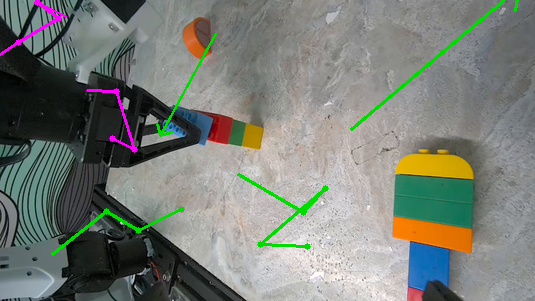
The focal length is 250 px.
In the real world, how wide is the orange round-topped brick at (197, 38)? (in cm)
5.0 centimeters
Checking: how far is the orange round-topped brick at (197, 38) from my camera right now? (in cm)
45.7 centimeters
